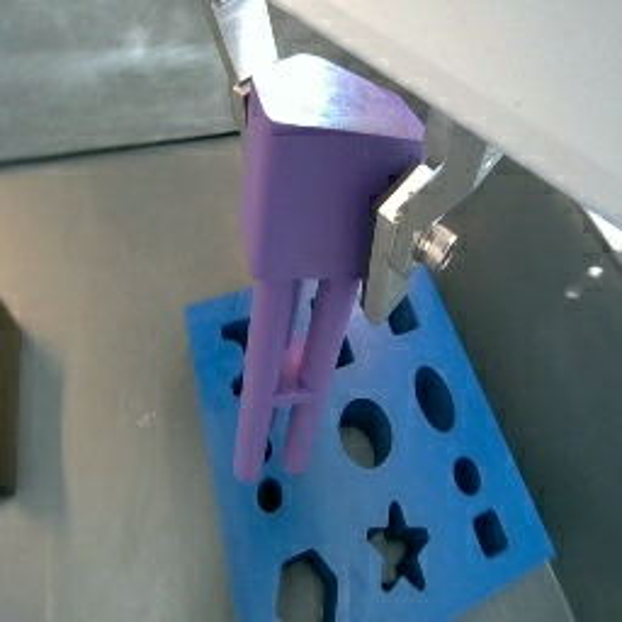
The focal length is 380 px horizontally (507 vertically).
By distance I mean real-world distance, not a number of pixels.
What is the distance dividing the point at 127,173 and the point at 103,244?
0.264 ft

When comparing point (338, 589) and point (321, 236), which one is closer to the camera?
point (321, 236)

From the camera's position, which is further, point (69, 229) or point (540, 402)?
point (69, 229)

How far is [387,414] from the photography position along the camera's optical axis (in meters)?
0.307

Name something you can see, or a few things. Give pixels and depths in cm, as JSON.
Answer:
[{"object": "board", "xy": [419, 487], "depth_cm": 28.6}]

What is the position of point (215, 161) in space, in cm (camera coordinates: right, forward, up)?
(-11.0, 46.8, 13.9)

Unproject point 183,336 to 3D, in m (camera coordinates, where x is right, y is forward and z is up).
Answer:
(-0.116, 0.367, -0.018)

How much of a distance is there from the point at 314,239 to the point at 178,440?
0.806ft

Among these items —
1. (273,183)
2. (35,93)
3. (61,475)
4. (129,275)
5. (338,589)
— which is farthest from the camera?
(35,93)

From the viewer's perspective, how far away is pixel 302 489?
274 millimetres

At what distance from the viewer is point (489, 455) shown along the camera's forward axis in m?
0.303

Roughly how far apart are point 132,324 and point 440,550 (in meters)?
0.304

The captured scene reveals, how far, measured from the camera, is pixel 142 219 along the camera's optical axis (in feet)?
1.368

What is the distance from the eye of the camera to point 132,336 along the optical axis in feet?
1.180

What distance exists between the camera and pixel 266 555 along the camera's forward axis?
253 millimetres

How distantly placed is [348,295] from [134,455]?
24.5 cm

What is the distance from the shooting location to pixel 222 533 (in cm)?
25.5

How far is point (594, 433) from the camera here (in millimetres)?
292
